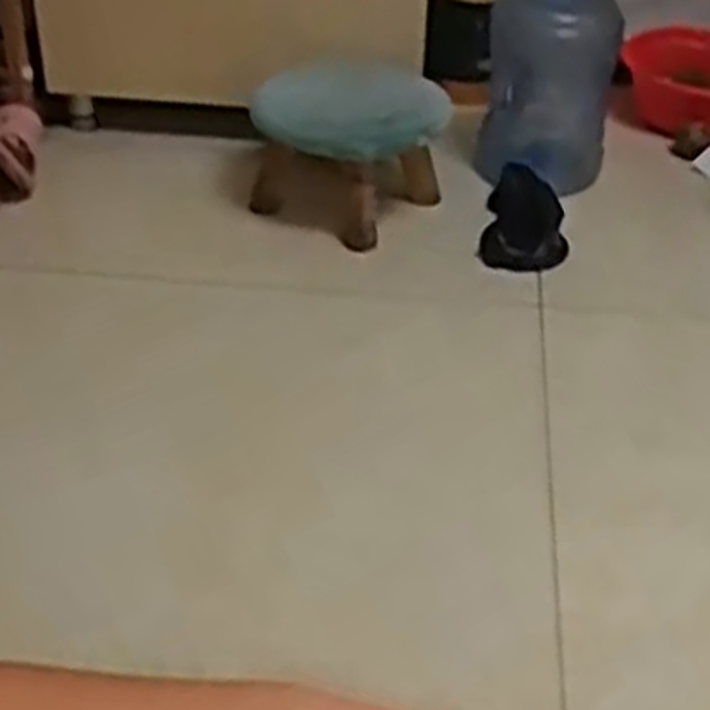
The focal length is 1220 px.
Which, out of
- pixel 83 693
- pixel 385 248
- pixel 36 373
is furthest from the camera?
pixel 385 248

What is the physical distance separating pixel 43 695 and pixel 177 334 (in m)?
1.179

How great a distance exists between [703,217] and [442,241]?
16.80 inches

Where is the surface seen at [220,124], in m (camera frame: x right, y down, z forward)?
(-0.206, -0.355, 1.937)

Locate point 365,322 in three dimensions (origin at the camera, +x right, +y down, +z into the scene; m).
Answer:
(0.014, -0.040, 1.542)

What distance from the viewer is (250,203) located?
1.803 metres

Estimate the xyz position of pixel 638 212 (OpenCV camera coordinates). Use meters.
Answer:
(0.432, -0.217, 1.852)

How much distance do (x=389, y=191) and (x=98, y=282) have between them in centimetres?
44.0

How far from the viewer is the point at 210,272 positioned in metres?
1.695

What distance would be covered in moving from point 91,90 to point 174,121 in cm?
13.3

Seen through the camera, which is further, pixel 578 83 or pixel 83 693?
pixel 578 83

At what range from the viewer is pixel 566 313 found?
5.447 ft

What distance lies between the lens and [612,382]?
4.927 ft

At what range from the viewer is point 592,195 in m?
1.887

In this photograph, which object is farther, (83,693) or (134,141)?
(134,141)

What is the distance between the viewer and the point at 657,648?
3.822 ft

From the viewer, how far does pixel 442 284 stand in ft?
5.352

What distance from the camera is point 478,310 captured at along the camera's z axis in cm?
159.2

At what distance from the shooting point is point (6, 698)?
1.146ft

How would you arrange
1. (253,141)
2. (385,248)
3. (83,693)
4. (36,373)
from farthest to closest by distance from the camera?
(253,141)
(385,248)
(36,373)
(83,693)

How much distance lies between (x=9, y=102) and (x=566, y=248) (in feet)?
2.711

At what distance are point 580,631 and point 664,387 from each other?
1.421ft

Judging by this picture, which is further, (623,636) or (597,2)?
(597,2)
